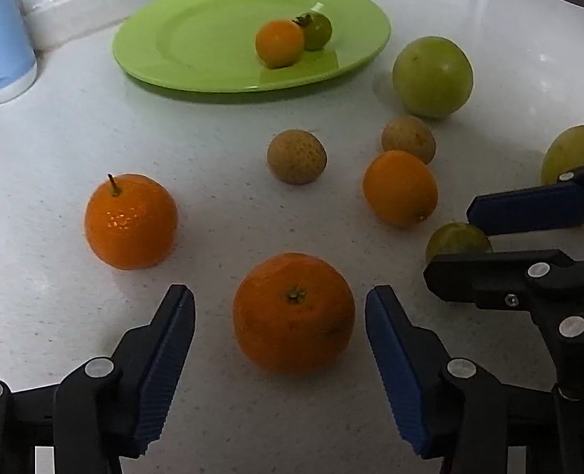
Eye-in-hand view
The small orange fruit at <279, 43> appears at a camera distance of 231 mm.
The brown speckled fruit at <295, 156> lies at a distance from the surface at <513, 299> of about 113 mm.
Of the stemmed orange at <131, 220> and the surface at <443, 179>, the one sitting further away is the surface at <443, 179>.
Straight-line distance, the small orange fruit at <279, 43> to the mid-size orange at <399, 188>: 137 mm.
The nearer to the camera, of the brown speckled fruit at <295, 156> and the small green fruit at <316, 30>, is the brown speckled fruit.
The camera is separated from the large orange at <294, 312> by 117 mm.
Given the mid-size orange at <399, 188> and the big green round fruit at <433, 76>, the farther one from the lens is the big green round fruit.
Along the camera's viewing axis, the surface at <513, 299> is 105 mm out.
